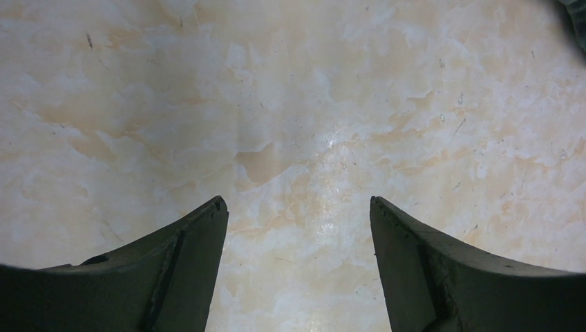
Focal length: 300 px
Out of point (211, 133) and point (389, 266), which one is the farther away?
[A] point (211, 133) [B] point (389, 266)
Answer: [A]
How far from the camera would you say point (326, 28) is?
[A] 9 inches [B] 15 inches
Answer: [A]
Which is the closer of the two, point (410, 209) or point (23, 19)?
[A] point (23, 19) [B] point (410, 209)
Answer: [A]
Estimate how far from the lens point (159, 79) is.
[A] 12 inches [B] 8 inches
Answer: [B]
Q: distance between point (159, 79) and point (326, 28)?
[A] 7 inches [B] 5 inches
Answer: [B]
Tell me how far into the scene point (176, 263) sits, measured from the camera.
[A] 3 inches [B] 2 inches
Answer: [A]
